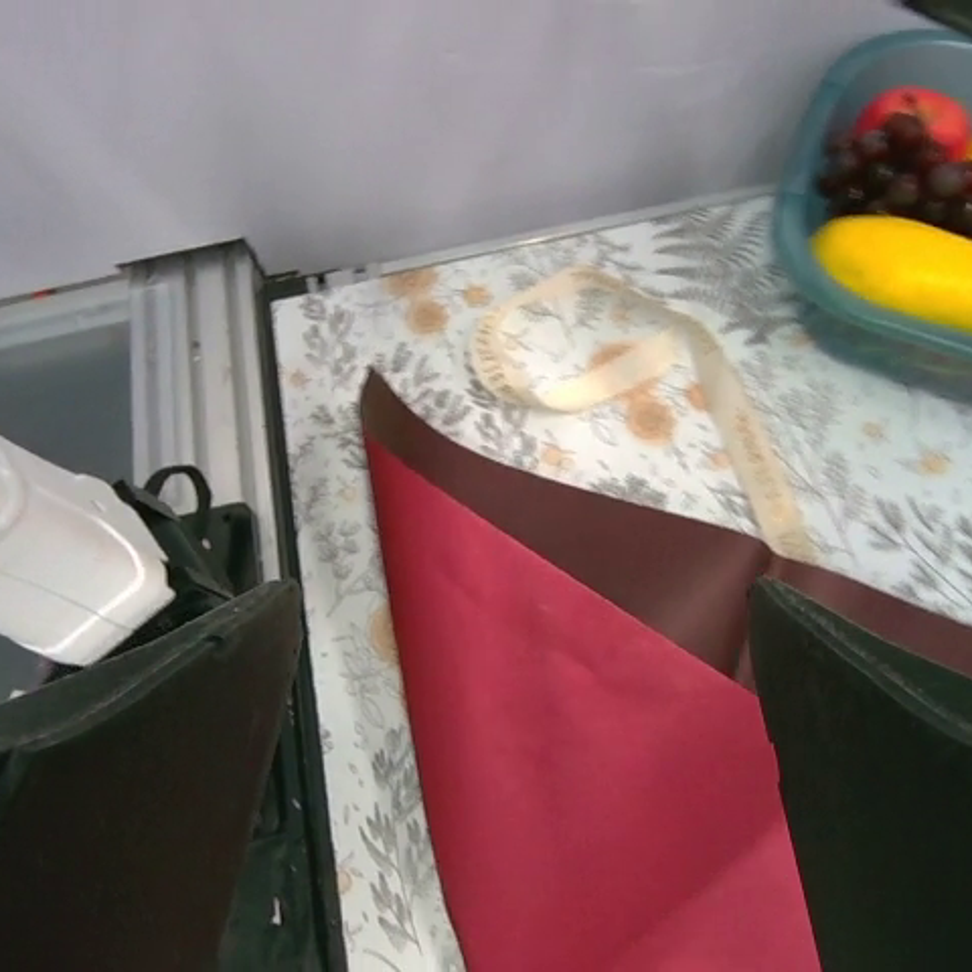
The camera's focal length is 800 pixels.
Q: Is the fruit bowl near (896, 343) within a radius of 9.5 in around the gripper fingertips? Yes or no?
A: no
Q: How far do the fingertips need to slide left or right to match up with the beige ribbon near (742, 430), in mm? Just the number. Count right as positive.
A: 134
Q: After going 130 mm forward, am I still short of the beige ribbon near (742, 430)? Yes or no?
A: yes
